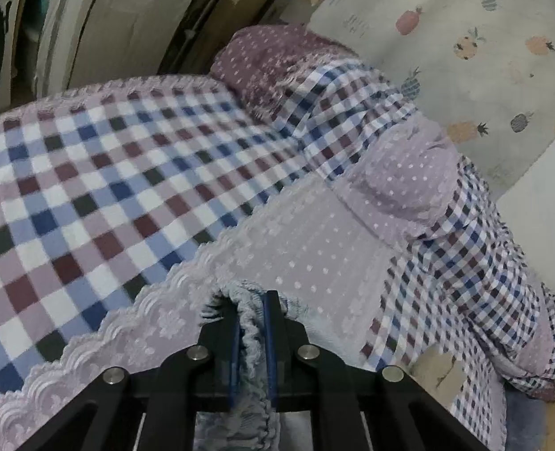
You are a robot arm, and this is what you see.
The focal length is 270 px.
Prompt: From this vantage point, how far off is the spot at pixel (460, 359), in centimeters?
Response: 49.4 centimetres

Prompt: Find the depth of the spot at pixel (265, 271). Use centimeters.
Response: 32.0 centimetres

Prompt: Depth estimate for the spot at pixel (393, 213), please. Use centimeters.
Response: 57.7 centimetres

